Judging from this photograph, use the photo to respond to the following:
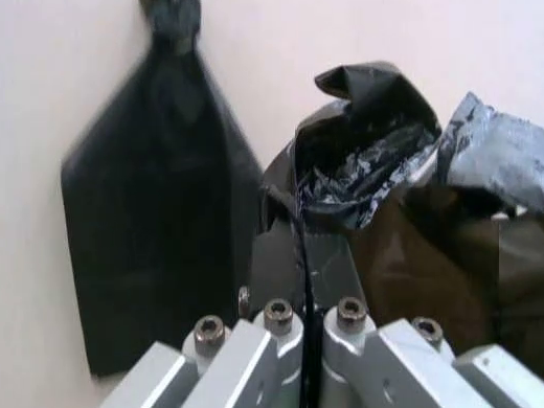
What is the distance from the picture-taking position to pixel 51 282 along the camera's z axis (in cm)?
42.9

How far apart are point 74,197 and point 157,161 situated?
0.102 m

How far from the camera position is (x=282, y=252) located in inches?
4.67

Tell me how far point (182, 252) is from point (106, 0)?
9.87 inches

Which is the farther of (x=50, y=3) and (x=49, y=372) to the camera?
(x=49, y=372)

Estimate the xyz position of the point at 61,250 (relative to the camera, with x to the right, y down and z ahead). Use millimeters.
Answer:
(-273, 45, 426)

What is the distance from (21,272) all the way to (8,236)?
0.038 metres

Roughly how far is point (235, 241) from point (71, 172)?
0.750 ft

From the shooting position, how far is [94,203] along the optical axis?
1.338 ft

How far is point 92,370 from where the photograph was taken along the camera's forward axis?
0.457 m

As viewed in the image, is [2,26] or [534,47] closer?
[2,26]

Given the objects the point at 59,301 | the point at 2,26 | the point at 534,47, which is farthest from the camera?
the point at 534,47

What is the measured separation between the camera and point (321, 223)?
0.135 m

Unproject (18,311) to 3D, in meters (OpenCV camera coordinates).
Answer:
(-0.324, 0.103, 0.415)

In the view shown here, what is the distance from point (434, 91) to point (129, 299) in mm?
664

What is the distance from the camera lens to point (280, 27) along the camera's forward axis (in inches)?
20.38

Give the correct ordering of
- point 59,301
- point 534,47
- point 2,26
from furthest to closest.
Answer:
point 534,47 > point 59,301 > point 2,26

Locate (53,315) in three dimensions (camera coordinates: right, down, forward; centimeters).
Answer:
(-29.4, 11.2, 43.9)

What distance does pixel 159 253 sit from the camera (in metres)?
0.457

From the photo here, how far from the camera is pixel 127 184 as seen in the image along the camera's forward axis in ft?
1.381

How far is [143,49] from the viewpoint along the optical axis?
1.391 ft

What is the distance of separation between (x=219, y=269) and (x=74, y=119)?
0.241 m

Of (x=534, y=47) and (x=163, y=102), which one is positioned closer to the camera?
(x=163, y=102)
